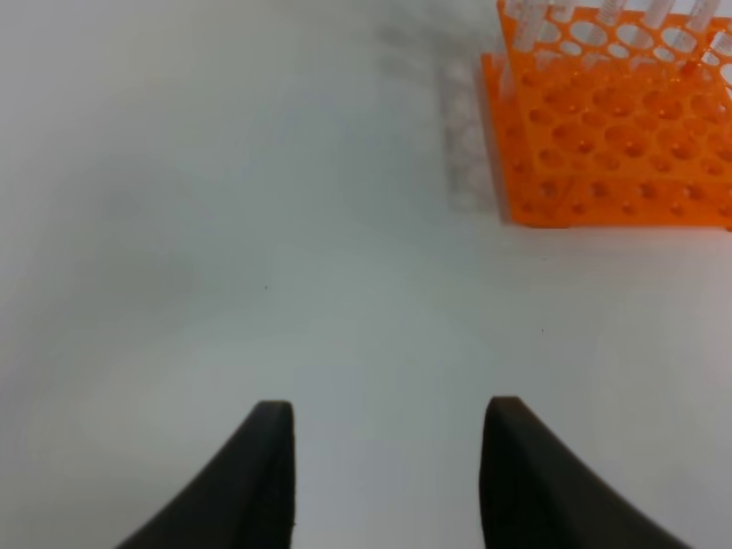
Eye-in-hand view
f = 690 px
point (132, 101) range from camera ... 49.3 cm
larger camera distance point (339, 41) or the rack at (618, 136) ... point (339, 41)
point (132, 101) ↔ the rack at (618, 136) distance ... 33.4 cm
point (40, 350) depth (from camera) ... 38.1 cm
